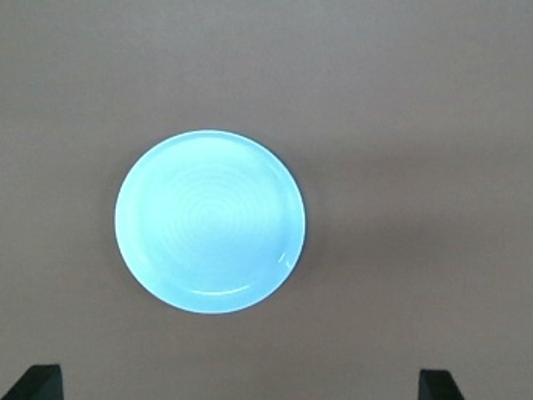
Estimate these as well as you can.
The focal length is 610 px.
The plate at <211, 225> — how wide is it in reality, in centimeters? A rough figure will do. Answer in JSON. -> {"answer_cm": 18}
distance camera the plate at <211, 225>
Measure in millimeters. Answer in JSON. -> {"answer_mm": 605}
